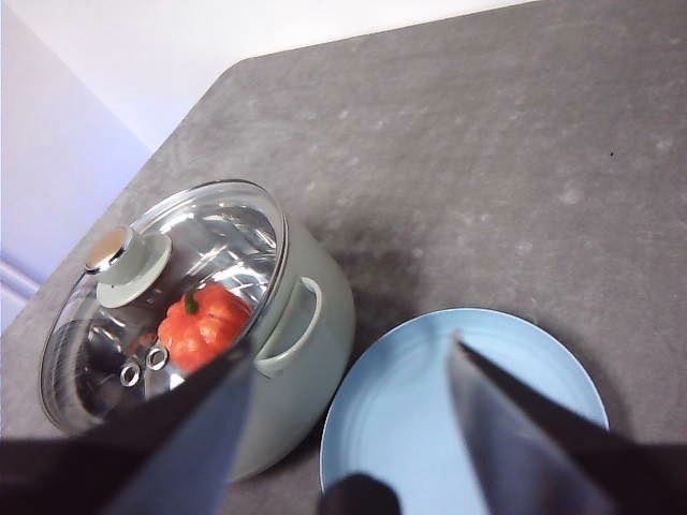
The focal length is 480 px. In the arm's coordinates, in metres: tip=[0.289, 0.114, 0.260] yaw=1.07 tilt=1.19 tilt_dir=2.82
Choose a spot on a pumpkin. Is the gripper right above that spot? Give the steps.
Pumpkin: at (203, 324)
Going straight down, the gripper lands: below the image
Error right in the image ≈ -0.196 m
Error up in the image ≈ 0.166 m
Image right, in the arm's axes = (cos(yaw), sin(yaw)) = (cos(1.07), sin(1.07)) = (0.480, 0.877)
Image up, in the arm's axes = (-sin(yaw), cos(yaw)) = (-0.877, 0.480)
Move = error right × image right + error up × image up = -0.196 × (0.480, 0.877) + 0.166 × (-0.877, 0.480) = (-0.240, -0.092) m
New position = tip + move = (0.289, 0.114) + (-0.240, -0.092) = (0.049, 0.022) m
Length of the move = √((-0.240)² + (-0.092)²) = 0.257 m
Lined up (within 0.02 m)? 0.257 ≥ 0.02, so no
